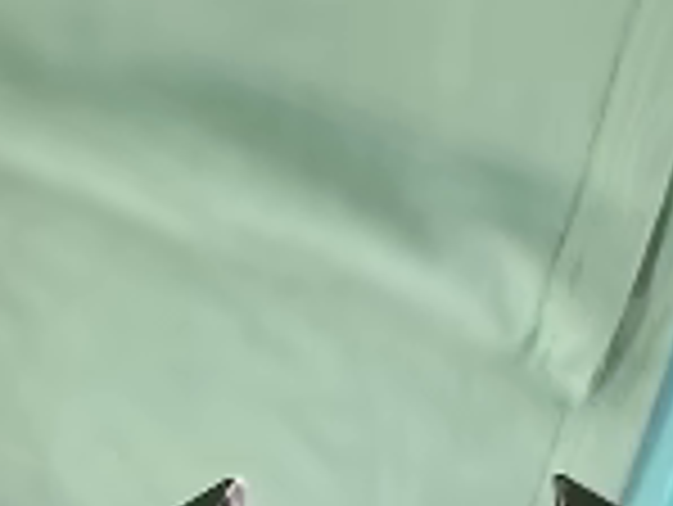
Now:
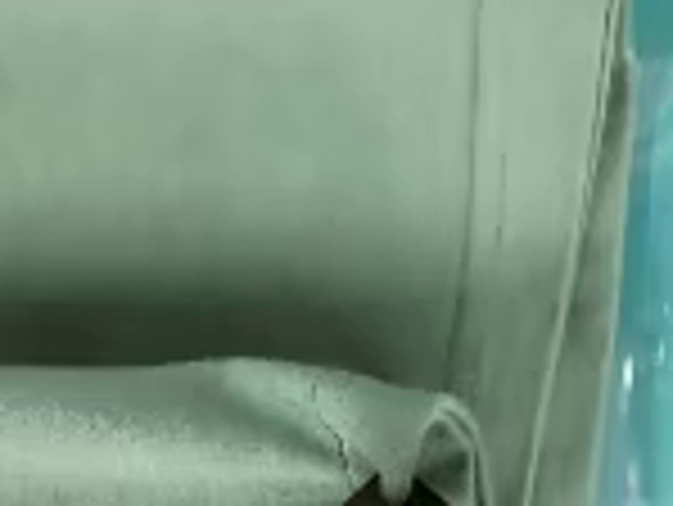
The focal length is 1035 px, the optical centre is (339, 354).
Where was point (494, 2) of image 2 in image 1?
out of view
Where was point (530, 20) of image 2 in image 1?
out of view
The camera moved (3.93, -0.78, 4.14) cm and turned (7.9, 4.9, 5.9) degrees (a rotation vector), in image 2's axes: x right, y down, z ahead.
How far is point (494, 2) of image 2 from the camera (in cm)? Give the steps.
Match in image 1: out of view, so can't triangulate
Depth ≈ 20.0 cm
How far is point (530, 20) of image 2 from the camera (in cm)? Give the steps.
Match in image 1: out of view, so can't triangulate
Depth ≈ 19.9 cm
